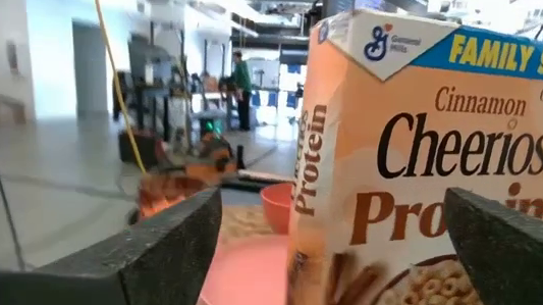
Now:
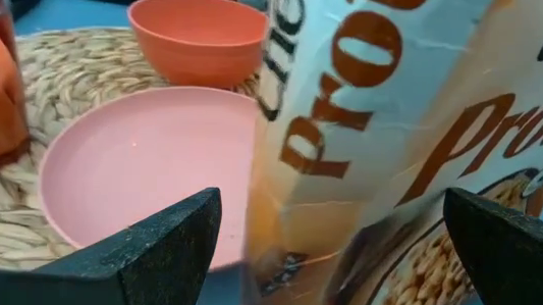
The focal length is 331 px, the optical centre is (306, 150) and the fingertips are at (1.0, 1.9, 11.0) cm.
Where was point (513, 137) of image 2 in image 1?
[418, 220]
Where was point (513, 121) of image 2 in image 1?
[407, 209]
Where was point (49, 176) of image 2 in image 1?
[210, 277]
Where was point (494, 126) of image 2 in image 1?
[391, 209]
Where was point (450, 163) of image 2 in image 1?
[373, 226]
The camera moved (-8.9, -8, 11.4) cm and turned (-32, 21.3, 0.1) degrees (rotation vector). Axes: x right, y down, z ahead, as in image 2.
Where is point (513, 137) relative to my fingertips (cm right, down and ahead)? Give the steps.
In image 1: (418, 220)
Lens distortion: small
Corrected for the turn = (418, 220) rotated by (32, -21.3, -0.1) degrees = (290, 28)
Parallax in x = 290 − 513 = -223 px
Pixels from centre = 290 − 306 = -16 px
Depth = (focal length × move right − pixels from centre × move ahead) / parallax = (331 × (-8.9) − (-16) × 11.4) / (-223) = (-2945.9 − (-182.4)) / (-223) = -2763.5 / (-223) = 12.4 cm
Right of the camera = (x − centre x) × depth / focal length = (513 − 306) × 12.4 / 331 = 7.8 cm
Down from the camera = (y − centre y) × depth / focal length = (137 − 150) × 12.4 / 331 = -0.5 cm
From the fingertips = (right, down, depth) − fingertips = (7.8, -0.5, 12.4) − (1.0, 1.9, 11.0) = (6.8, -2.4, 1.4) cm
If I closed now, would that point be between the fingertips? no
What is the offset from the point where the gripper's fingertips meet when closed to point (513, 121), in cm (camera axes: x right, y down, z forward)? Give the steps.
In image 1: (407, 209)
Lens distortion: small
Corrected for the turn = (407, 209) rotated by (32, -21.3, -0.1) degrees = (280, 16)
Parallax in x = 280 − 513 = -233 px
Pixels from centre = 280 − 306 = -26 px
Depth = (focal length × move right − pixels from centre × move ahead) / parallax = (331 × (-8.9) − (-26) × 11.4) / (-233) = (-2945.9 − (-296.4)) / (-233) = -2649.5 / (-233) = 11.4 cm
Right of the camera = (x − centre x) × depth / focal length = (513 − 306) × 11.4 / 331 = 7.1 cm
Down from the camera = (y − centre y) × depth / focal length = (121 − 150) × 11.4 / 331 = -1.0 cm
From the fingertips = (right, down, depth) − fingertips = (7.1, -1.0, 11.4) − (1.0, 1.9, 11.0) = (6.1, -2.9, 0.4) cm
If I closed now, would that point be between the fingertips? no
